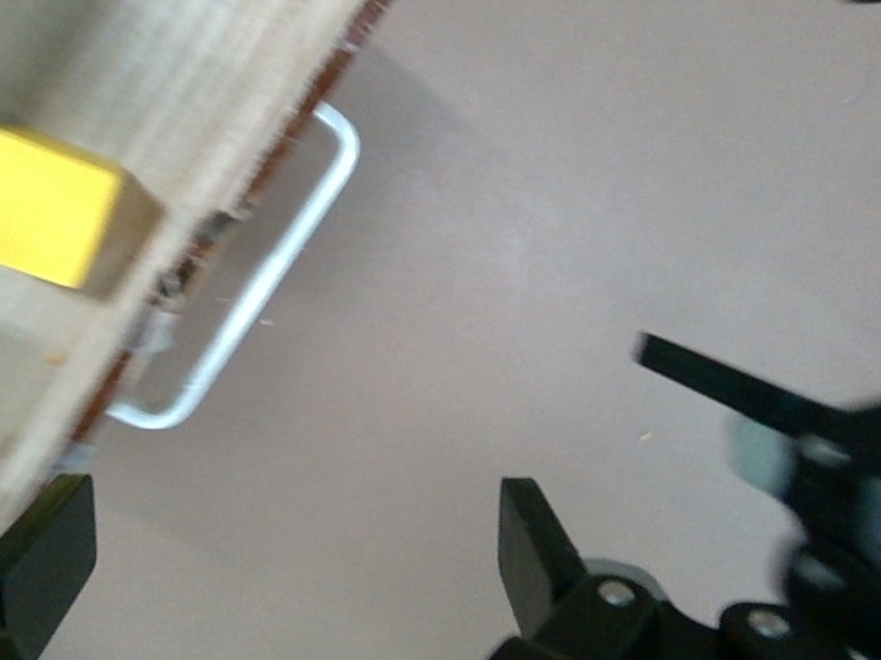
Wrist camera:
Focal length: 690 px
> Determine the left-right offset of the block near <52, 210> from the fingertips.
Around 100 mm to the left.
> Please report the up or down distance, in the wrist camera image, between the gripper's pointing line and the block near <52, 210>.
Just 69 mm up.
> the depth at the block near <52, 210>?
The camera is 264 mm from the block near <52, 210>.
